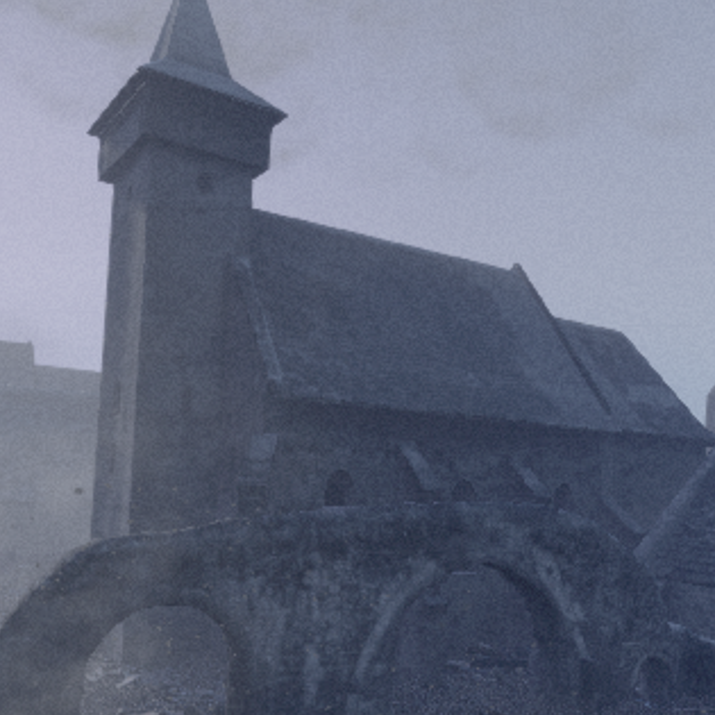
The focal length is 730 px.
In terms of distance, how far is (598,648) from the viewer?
17036 mm

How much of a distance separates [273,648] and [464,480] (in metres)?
9.92

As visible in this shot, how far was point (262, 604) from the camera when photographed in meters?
12.7

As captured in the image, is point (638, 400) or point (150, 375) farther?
point (638, 400)

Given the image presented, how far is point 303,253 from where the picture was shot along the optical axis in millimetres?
22644

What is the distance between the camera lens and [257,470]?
1651cm

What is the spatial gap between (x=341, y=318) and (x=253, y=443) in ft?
18.0

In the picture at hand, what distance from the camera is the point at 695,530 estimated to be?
23125mm

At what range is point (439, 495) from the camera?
62.7 feet

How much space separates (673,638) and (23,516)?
95.9ft

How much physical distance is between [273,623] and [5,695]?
467 cm

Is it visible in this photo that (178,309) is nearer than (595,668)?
No

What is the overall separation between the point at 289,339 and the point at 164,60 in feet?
27.7

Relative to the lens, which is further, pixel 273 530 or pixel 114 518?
pixel 114 518

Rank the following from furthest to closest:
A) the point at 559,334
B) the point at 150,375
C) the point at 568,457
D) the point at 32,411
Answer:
the point at 32,411, the point at 559,334, the point at 568,457, the point at 150,375

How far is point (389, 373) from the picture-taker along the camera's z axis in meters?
20.6

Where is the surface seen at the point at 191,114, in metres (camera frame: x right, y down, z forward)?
(-4.56, -6.45, 19.84)

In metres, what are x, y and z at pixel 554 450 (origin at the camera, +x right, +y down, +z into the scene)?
(6.09, 3.04, 23.68)

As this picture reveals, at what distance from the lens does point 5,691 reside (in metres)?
10.3

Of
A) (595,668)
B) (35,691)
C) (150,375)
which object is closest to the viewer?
(35,691)

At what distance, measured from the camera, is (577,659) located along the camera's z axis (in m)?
16.6

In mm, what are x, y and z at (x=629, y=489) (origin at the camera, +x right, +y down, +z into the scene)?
(9330, 4716, 26332)

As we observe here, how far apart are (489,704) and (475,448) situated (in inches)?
300
